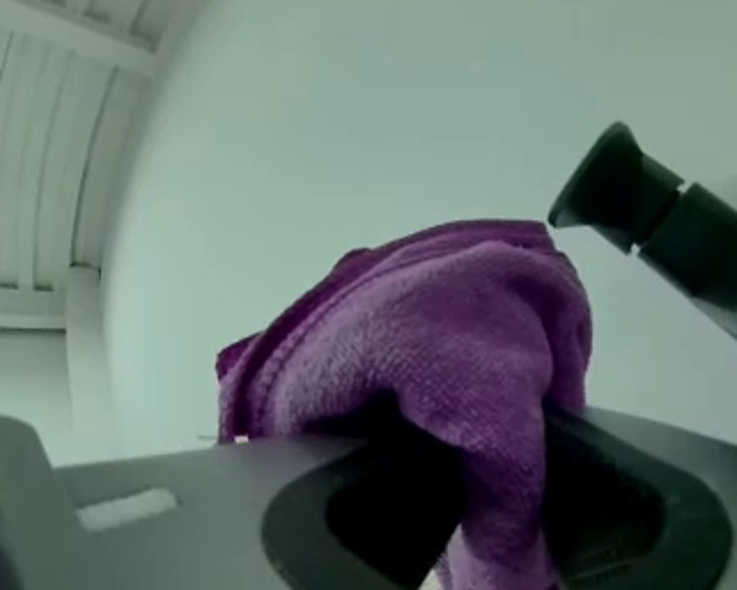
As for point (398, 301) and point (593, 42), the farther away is point (593, 42).
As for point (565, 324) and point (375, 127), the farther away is point (375, 127).
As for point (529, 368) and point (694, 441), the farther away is point (529, 368).
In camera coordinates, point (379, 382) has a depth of 88mm.
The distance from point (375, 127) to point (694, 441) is 344mm.
